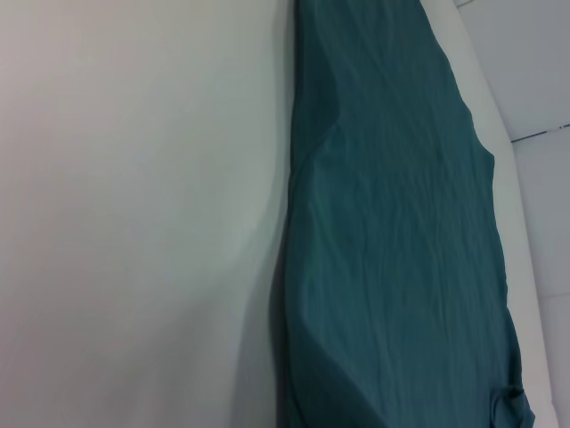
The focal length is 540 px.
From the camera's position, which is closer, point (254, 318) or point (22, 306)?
point (22, 306)

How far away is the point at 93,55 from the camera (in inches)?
7.33

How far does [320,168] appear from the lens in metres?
0.305

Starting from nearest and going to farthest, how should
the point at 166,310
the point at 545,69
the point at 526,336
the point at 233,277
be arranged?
the point at 166,310 < the point at 233,277 < the point at 526,336 < the point at 545,69

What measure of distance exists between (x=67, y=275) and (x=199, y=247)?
0.201ft

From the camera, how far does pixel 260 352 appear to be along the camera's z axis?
0.744 feet

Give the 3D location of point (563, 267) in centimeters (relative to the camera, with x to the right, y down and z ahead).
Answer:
(51.5, 9.1, 99.2)

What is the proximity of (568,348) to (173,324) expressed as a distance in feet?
2.997

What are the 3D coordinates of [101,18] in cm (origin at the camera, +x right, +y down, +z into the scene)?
(-6.3, -7.1, 19.4)

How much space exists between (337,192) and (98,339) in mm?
190

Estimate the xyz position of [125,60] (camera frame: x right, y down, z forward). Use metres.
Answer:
(-0.056, -0.057, 0.199)

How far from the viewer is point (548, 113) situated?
3.627 feet

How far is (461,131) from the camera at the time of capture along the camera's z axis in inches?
27.85

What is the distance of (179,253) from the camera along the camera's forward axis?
199mm

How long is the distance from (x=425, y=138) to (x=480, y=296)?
17.9 centimetres

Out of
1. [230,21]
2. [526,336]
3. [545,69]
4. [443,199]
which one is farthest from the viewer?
[545,69]

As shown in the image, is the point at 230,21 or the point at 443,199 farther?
the point at 443,199

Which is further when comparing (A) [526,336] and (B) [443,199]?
(A) [526,336]

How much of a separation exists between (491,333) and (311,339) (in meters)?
0.412

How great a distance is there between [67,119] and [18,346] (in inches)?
2.76

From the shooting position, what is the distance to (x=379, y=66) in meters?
0.470

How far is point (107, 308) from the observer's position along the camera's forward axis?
0.166 meters

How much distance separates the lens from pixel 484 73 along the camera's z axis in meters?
1.041
